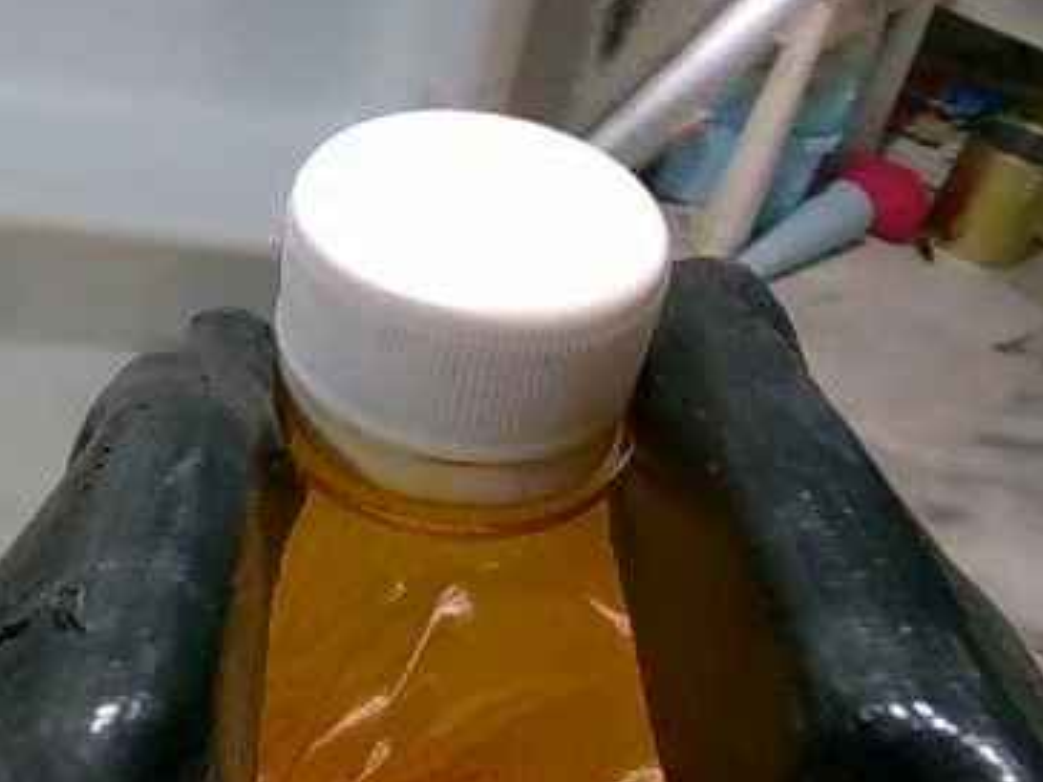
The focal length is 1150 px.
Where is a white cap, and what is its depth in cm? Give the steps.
Pixel: (471, 290)
Edge pixels: (285, 250), (653, 324)
Size in the image = √((653 − 285)² + (324 − 250)²) = 375 px
Actual size ≈ 2.6 cm
Depth = focal length × actual size ÷ size in the image = 1150 × 2.6 ÷ 375 = 8.0 cm
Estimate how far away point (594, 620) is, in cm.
9.3
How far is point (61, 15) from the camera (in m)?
0.407
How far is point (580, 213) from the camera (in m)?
0.083
